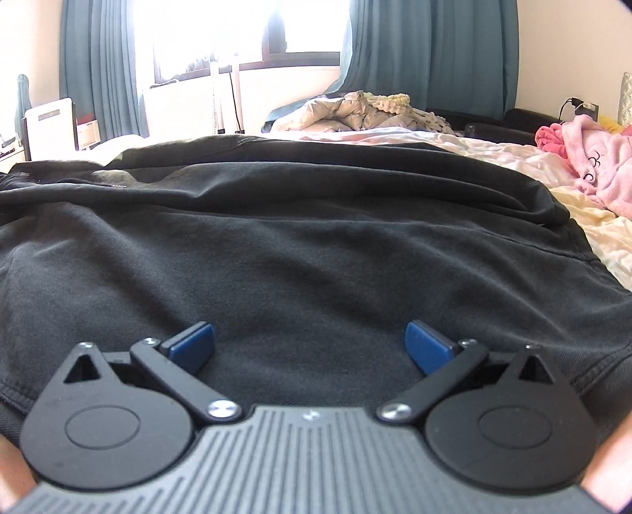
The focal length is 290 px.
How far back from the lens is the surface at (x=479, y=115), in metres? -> 1.503 metres
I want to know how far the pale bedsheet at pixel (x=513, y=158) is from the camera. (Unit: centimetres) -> 48.8 centimetres
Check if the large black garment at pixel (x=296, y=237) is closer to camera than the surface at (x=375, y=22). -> yes
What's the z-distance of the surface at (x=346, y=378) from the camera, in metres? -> 0.124 metres
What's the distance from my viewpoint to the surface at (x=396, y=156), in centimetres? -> 28.1 centimetres
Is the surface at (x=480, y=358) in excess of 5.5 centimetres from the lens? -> yes
